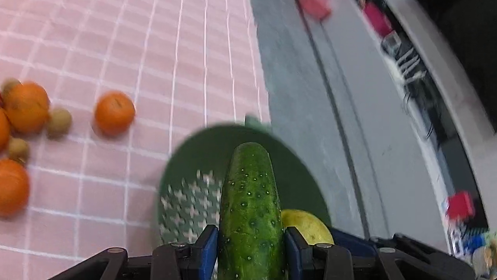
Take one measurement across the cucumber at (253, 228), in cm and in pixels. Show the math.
Real size ≈ 3.2 cm
Opposite edges: (219, 228), (283, 228)
Apparent size = 283 − 219 = 64 px
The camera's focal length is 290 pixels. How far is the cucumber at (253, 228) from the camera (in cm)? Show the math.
Depth = focal length × real size ÷ apparent size = 290 × 3.2 ÷ 64 = 14.5 cm
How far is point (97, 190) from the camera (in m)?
0.249
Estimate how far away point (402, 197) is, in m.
1.337
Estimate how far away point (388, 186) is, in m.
1.420
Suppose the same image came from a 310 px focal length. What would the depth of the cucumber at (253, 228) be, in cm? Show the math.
Depth = focal length × real size ÷ apparent size = 310 × 3.2 ÷ 64 = 15.5 cm
